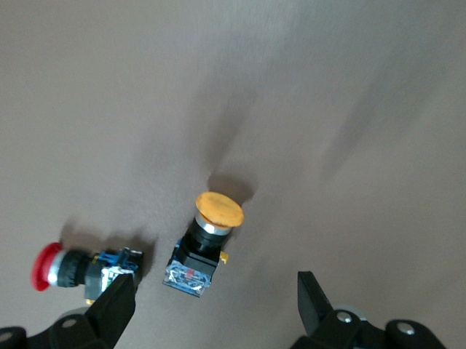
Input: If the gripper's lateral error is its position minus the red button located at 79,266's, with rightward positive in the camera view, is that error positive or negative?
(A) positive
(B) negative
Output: (A)
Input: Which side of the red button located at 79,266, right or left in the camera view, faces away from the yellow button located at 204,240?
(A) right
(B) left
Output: (B)
